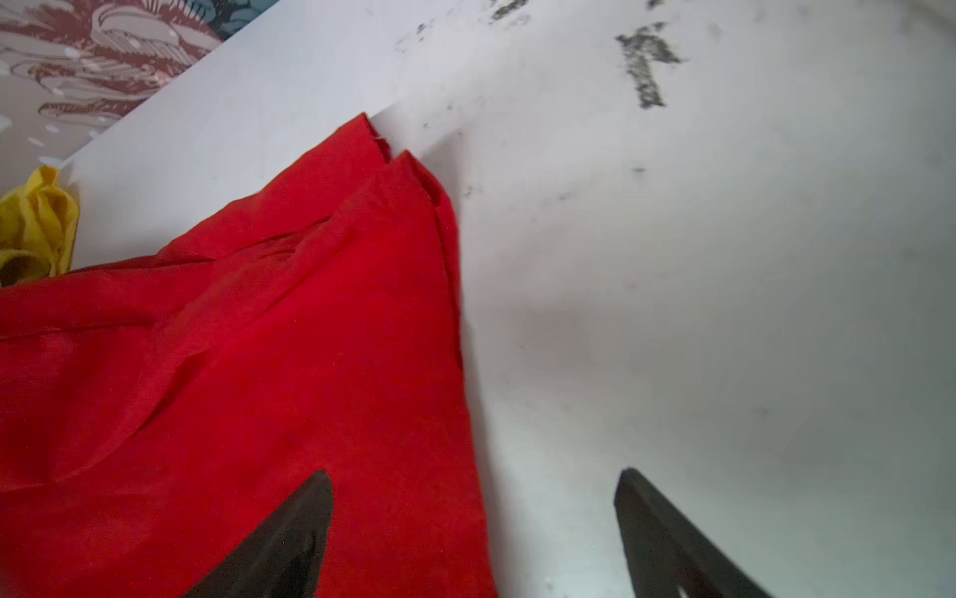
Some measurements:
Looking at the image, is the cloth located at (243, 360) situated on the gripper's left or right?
left

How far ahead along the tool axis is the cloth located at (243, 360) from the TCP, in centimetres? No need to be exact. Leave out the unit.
10

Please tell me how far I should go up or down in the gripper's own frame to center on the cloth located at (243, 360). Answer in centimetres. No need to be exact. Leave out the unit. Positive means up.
-4

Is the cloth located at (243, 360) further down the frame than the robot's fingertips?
no

